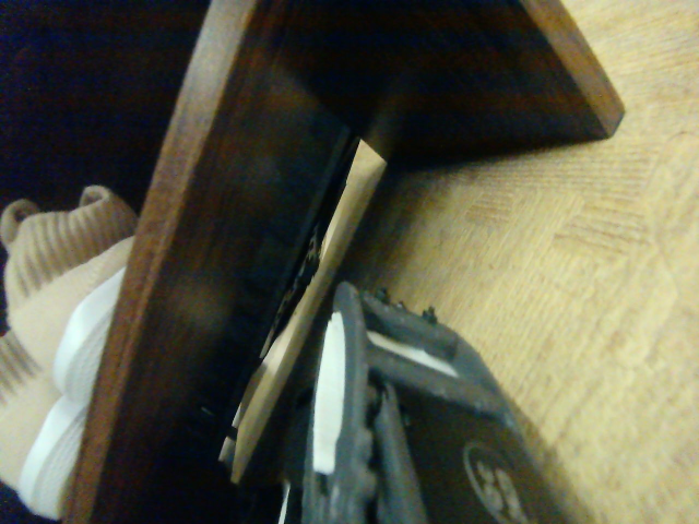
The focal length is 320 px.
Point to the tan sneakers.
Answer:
(49, 317)

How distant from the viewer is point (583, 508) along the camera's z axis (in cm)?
6.6
